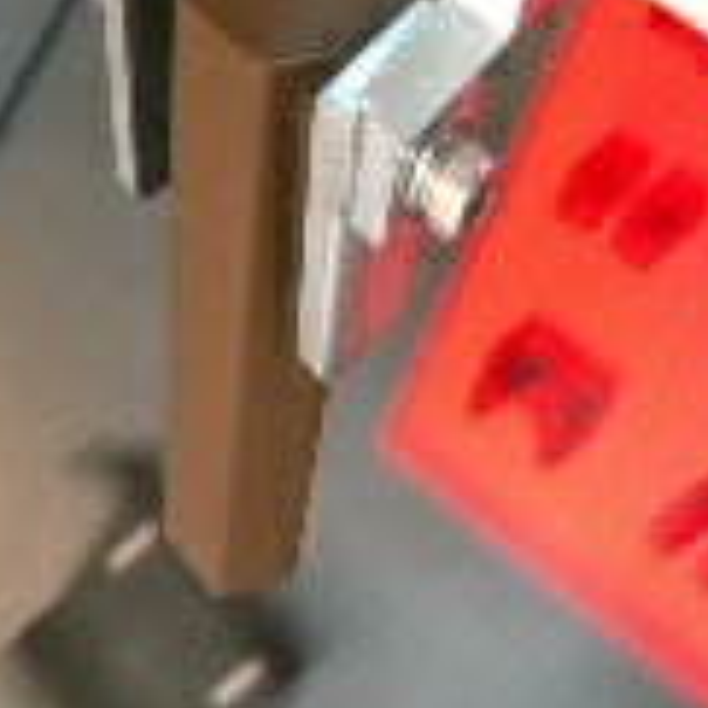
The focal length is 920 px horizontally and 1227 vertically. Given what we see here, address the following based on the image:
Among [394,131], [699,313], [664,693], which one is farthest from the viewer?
[664,693]

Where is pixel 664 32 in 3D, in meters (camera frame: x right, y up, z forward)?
(0.122, 0.097, 0.393)

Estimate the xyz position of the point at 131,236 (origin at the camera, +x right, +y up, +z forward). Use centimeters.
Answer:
(-12.1, 4.8, 48.8)

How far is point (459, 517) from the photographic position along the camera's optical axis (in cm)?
44.2

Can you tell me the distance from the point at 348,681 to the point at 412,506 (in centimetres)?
7.2

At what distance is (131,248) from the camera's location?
0.488 metres

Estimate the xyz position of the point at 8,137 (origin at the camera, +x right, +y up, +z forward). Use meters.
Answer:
(-0.199, 0.095, 0.509)

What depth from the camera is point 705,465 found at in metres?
0.376

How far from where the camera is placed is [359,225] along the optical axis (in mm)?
121

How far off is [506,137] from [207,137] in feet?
1.083

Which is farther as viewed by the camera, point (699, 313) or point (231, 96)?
point (699, 313)

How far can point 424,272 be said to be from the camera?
1.493 feet

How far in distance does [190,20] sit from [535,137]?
0.287 meters

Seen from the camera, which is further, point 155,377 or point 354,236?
point 155,377

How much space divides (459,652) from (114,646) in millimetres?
176

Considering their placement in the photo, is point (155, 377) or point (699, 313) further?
point (155, 377)

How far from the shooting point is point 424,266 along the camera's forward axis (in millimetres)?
455

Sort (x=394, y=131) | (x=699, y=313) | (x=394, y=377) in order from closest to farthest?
(x=394, y=131) → (x=699, y=313) → (x=394, y=377)

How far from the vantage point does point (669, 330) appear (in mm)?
383

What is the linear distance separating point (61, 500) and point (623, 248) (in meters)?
0.298

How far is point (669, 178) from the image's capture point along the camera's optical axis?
1.289ft

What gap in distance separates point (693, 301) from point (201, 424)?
269 mm

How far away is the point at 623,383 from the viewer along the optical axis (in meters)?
0.385
